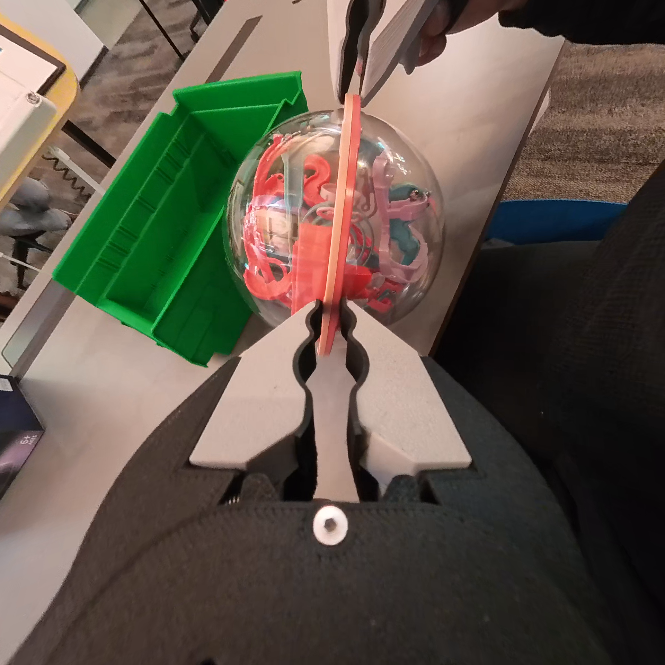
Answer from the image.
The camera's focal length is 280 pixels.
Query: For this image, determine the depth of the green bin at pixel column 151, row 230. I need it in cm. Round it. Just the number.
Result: 38
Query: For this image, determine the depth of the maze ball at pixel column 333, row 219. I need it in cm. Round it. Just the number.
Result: 14
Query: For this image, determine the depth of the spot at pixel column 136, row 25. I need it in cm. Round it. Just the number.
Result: 340
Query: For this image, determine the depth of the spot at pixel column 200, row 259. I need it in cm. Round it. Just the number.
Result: 24
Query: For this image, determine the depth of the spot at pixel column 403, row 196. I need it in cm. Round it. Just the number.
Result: 15
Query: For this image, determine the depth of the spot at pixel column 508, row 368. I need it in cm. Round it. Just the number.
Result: 29
